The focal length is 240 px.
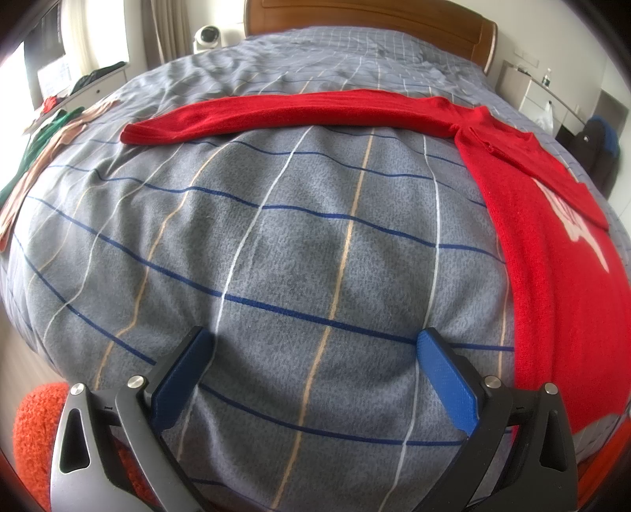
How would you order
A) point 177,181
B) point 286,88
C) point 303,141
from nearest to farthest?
point 177,181 < point 303,141 < point 286,88

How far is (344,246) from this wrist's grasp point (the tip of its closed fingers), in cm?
4.9

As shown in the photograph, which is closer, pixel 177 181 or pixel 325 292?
pixel 325 292

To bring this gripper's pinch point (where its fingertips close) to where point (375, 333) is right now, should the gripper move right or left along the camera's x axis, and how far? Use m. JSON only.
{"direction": "right", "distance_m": 0.025}

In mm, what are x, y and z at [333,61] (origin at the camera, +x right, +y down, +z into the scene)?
(47, -491, 447)

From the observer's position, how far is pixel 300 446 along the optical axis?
0.075 m

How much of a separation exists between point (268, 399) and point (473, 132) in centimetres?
30.5

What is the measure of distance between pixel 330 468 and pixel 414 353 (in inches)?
2.40

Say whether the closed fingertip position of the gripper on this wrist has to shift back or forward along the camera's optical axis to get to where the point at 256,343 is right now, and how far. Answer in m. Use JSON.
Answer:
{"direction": "back", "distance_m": 0.040}

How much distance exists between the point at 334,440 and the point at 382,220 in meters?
0.104

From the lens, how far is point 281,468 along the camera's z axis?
70mm

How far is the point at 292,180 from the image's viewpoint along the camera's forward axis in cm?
13.3

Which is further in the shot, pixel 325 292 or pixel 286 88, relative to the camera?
pixel 286 88

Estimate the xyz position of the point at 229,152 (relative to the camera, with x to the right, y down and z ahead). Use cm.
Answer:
(-5.6, -7.2, 14.3)

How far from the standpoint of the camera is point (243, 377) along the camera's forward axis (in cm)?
8.6

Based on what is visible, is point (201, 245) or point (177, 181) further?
point (177, 181)

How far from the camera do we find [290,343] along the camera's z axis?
9.1 centimetres

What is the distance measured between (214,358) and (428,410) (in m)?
0.092

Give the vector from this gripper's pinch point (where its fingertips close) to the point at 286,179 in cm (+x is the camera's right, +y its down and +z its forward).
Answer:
(-1.5, -8.2, 0.3)

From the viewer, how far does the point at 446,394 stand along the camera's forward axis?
0.227ft

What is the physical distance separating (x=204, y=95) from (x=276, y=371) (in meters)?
0.312

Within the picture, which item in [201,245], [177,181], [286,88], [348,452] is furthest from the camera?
[286,88]

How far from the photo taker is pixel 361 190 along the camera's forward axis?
13.0 centimetres

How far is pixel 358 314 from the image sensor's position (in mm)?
96

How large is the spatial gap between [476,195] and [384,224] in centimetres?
9.2

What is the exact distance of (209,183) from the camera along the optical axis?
0.126 meters

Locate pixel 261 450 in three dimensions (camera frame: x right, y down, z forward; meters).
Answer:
(-0.020, 0.074, 0.073)
